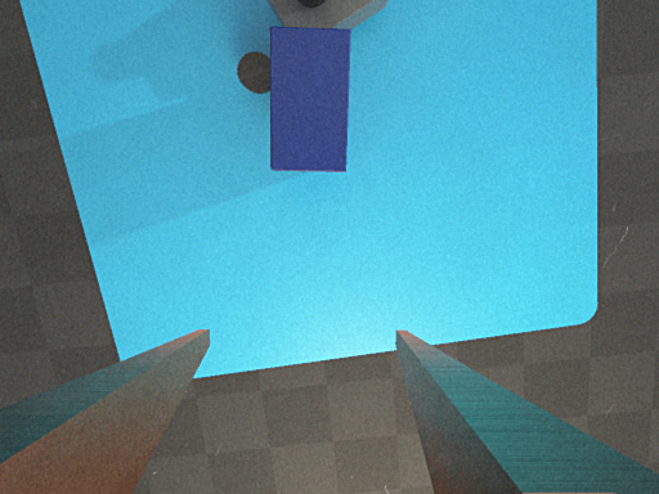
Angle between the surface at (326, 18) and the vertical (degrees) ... 90
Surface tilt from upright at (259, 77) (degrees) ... 90
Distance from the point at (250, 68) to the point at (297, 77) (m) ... 0.117
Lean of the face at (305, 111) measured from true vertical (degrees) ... 90
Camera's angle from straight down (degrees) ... 13
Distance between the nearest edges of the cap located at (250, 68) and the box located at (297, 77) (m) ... 0.009
